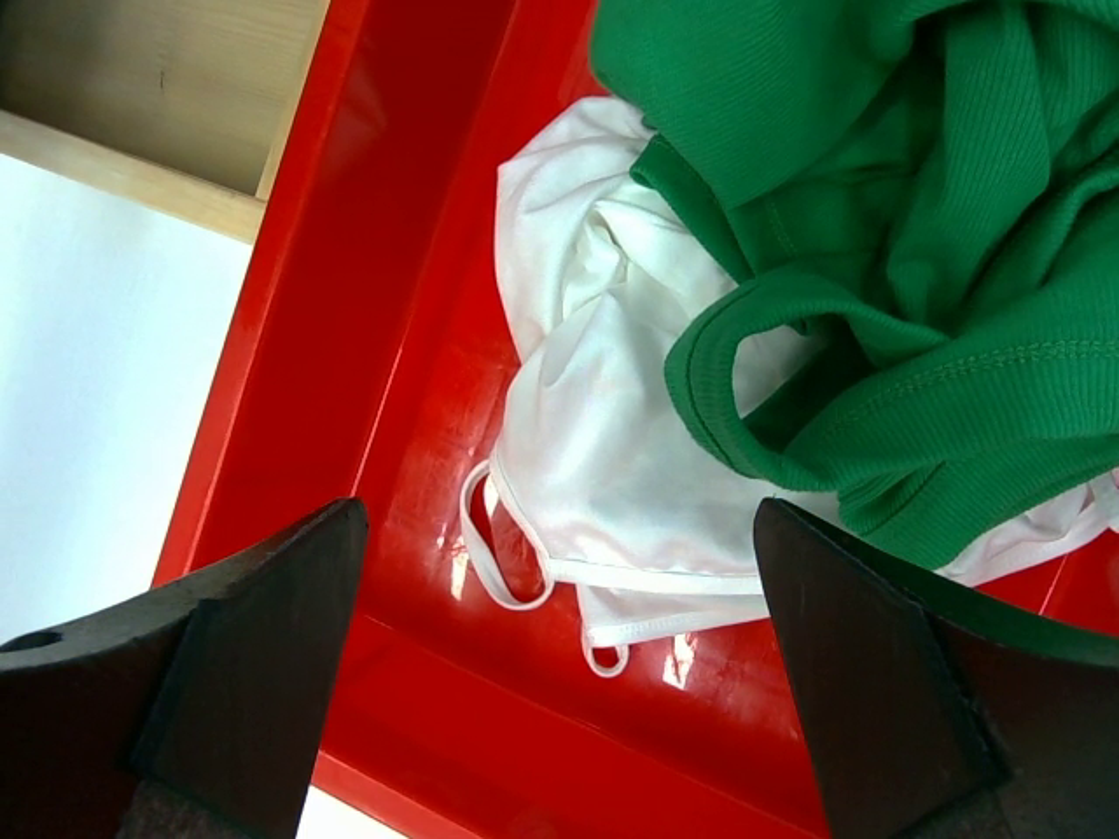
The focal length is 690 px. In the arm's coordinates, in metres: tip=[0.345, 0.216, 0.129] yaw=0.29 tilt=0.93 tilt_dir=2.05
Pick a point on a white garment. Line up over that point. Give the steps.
White garment: at (632, 514)
Where the gripper would land: (619, 495)
Offset right in the image ≈ 0.003 m
Offset up in the image ≈ -0.006 m
Image right, in the arm's axes = (cos(yaw), sin(yaw)) = (cos(0.29), sin(0.29)) = (0.958, 0.286)
Image up, in the arm's axes = (-sin(yaw), cos(yaw)) = (-0.286, 0.958)
Move = offset right × image right + offset up × image up = 0.003 × (0.958, 0.286) + (-0.006) × (-0.286, 0.958) = (0.005, -0.005) m
Goal = tip + move = (0.345, 0.216) + (0.005, -0.005) = (0.350, 0.211) m
Distance to move = √(0.005² + (-0.005)²) = 0.007 m
Lined up before moving (within 0.02 m)? 0.007 < 0.02, so yes
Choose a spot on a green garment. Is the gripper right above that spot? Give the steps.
Green garment: at (896, 166)
Where the gripper would land: (619, 495)
Offset right in the image ≈ 0.084 m
Offset up in the image ≈ 0.096 m
Image right, in the arm's axes = (cos(yaw), sin(yaw)) = (cos(0.29), sin(0.29)) = (0.958, 0.286)
Image up, in the arm's axes = (-sin(yaw), cos(yaw)) = (-0.286, 0.958)
Move = offset right × image right + offset up × image up = 0.084 × (0.958, 0.286) + 0.096 × (-0.286, 0.958) = (0.053, 0.116) m
Goal = tip + move = (0.345, 0.216) + (0.053, 0.116) = (0.398, 0.332) m
Distance to move = √(0.053² + 0.116²) = 0.128 m
Lined up (within 0.02 m)? 0.128 ≥ 0.02, so no
